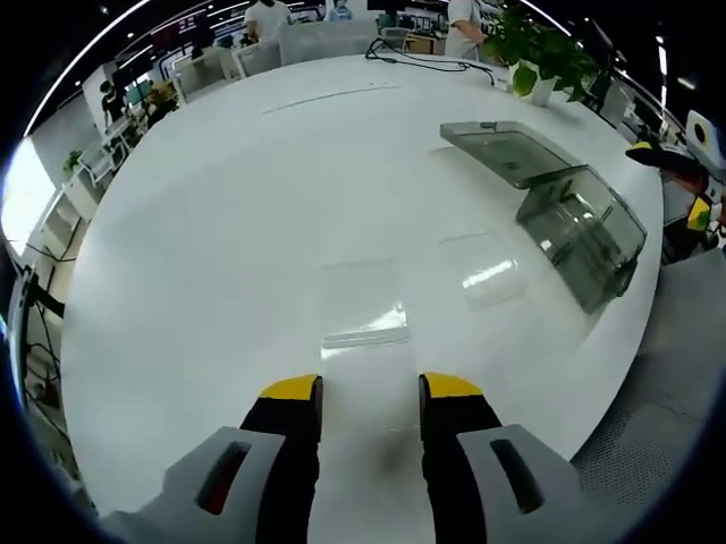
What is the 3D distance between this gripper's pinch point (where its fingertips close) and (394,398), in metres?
0.016

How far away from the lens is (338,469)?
96mm

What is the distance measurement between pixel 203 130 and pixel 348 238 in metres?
0.428

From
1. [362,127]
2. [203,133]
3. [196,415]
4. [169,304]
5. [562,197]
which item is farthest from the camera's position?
[203,133]

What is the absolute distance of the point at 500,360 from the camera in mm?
125

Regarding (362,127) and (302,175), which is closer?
(302,175)

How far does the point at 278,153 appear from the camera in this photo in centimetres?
24.2

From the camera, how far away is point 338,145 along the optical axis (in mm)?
243

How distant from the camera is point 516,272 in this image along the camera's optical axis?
0.516 feet

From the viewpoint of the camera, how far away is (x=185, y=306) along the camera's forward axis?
5.68 inches

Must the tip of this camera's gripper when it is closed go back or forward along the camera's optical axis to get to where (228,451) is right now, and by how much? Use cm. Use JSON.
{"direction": "back", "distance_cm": 6.9}

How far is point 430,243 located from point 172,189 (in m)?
0.324

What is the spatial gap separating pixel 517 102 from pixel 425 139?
0.454 metres

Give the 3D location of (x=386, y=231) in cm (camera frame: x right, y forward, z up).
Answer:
(1.3, 17.6, 2.9)

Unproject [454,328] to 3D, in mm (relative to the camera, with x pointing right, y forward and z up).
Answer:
(53, 138, -35)

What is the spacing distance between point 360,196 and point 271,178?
0.098 m

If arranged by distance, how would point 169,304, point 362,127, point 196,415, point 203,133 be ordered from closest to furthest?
1. point 196,415
2. point 169,304
3. point 362,127
4. point 203,133

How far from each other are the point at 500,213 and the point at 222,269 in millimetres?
239

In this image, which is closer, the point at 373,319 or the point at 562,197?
the point at 373,319

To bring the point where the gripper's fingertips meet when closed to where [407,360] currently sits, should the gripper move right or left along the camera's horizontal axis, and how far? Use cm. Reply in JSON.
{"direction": "right", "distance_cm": 1.9}

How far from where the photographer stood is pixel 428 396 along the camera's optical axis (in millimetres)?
80

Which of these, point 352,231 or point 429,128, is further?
point 429,128

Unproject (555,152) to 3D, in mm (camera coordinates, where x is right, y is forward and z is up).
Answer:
(245, 213, 156)

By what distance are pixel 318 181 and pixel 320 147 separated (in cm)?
6.7

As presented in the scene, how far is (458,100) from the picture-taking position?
0.354m

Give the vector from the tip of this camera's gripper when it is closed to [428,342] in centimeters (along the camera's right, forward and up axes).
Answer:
(3.1, 1.8, 1.6)

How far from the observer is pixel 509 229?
0.178m
